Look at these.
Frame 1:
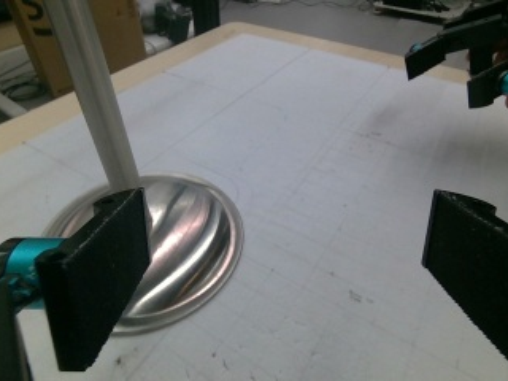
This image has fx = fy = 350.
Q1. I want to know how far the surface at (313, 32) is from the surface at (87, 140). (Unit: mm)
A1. 2474

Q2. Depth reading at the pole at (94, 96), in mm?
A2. 172

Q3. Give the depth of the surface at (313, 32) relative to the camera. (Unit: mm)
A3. 2483

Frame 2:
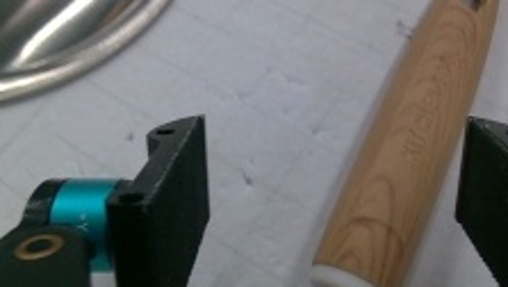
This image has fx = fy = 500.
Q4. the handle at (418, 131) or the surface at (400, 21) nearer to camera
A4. handle at (418, 131)

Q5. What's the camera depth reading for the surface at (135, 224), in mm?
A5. 70

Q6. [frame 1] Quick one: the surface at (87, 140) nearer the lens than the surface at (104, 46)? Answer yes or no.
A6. Yes.

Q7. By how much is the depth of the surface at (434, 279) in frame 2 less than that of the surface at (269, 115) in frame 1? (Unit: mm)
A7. 263

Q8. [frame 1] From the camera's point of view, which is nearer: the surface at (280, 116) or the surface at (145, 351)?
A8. surface at (145, 351)

